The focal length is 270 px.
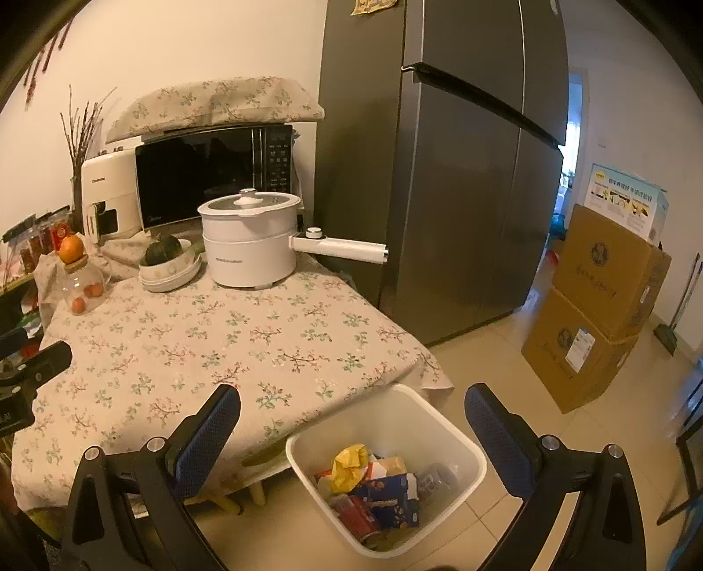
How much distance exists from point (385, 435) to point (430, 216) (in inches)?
19.24

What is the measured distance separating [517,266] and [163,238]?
3.838 ft

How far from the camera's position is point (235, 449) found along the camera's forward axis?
0.272 m

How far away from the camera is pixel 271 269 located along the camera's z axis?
1.810 feet

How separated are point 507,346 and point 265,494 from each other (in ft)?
3.137

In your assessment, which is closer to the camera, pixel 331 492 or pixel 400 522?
pixel 400 522

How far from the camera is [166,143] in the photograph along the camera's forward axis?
46.9cm

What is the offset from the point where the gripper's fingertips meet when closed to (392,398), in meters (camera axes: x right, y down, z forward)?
(0.063, 0.111, 0.298)

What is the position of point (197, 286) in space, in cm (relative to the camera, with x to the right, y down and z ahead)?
(-36.5, -5.4, 55.8)

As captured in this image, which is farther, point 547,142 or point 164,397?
point 547,142

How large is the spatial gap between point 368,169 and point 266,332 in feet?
1.630

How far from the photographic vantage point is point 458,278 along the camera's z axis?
760mm

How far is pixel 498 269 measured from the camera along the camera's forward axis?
0.848 m

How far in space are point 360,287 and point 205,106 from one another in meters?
0.696

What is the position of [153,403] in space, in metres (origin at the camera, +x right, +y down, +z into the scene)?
(-0.280, 0.132, 0.287)

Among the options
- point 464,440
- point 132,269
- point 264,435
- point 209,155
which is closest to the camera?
point 264,435

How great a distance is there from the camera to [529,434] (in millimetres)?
67

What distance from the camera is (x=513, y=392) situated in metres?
0.741

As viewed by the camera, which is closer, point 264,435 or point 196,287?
point 264,435

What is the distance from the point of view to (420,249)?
0.629 m

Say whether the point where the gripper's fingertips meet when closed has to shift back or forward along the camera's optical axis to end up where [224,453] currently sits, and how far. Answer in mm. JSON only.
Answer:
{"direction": "forward", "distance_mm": 135}

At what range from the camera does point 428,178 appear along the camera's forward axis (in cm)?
53.2

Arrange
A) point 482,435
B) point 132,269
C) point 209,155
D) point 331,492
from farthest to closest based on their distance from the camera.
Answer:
point 132,269 → point 209,155 → point 331,492 → point 482,435

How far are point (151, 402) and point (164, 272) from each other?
32.8 centimetres

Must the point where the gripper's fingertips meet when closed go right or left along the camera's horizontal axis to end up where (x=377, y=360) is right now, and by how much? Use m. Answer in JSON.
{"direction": "right", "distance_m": 0.036}

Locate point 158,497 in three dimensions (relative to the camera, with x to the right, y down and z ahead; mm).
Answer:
(-49, 48, 42)

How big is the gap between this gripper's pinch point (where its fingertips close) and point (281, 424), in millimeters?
222
